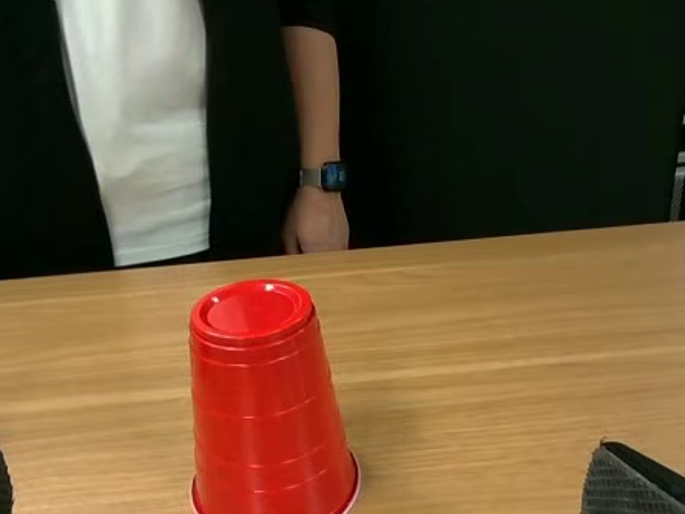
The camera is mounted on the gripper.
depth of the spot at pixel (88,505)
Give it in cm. 33.3
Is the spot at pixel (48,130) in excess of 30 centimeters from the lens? Yep
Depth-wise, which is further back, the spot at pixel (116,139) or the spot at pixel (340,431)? spot at pixel (116,139)
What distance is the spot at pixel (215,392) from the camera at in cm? 28.7
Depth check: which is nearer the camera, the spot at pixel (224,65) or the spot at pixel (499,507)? spot at pixel (499,507)
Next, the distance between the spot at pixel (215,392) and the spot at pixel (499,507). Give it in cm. 16.3
